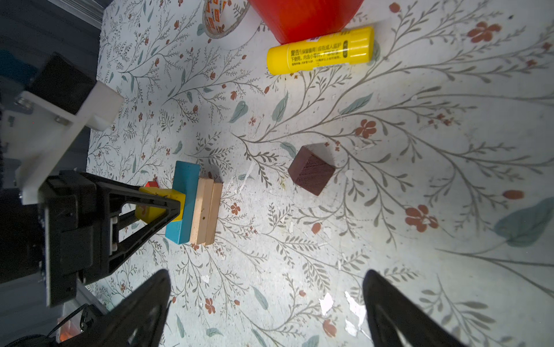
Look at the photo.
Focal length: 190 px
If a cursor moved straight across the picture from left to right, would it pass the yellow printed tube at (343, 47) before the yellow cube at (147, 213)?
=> No
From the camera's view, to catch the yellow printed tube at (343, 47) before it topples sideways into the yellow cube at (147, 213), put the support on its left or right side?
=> Left
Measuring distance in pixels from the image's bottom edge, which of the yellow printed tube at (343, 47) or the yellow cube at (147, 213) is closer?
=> The yellow cube
